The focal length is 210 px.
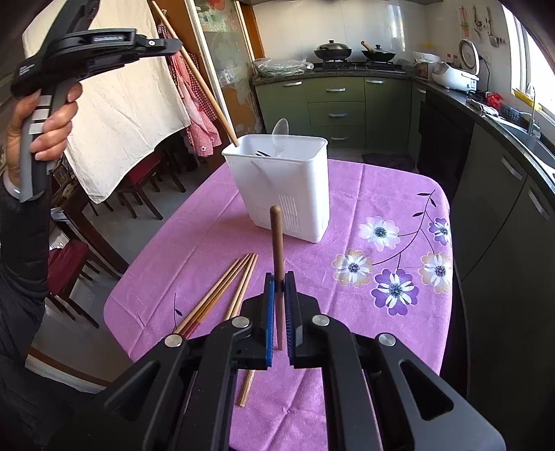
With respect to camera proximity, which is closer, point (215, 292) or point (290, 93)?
point (215, 292)

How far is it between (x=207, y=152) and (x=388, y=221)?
1185 mm

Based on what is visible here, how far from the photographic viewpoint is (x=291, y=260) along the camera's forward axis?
13.12 inches

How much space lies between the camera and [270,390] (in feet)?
0.679

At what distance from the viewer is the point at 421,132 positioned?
114.7 cm

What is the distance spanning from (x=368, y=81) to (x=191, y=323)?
1.766 meters

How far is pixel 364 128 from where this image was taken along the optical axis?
5.062 feet

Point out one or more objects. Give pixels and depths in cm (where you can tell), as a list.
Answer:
- darker brown stick (276,243)
- white utensil holder (288,194): 28.5 cm
- pink flowered tablecloth (381,264): 29.1 cm
- hanging white cloth (121,115): 73.4 cm
- clear spoon (281,129)

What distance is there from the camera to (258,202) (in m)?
0.335

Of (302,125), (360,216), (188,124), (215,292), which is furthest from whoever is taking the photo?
(302,125)

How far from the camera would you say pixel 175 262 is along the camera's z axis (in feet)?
1.254

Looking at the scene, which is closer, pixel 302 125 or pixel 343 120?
pixel 343 120

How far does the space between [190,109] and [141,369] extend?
4.329ft

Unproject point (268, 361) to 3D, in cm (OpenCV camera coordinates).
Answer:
(-0.3, 4.9, 6.8)

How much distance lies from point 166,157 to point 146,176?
296 mm

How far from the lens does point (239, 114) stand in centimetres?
133.8

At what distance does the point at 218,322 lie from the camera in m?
0.284

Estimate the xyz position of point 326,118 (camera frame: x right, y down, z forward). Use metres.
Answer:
(0.422, -0.908, 1.562)
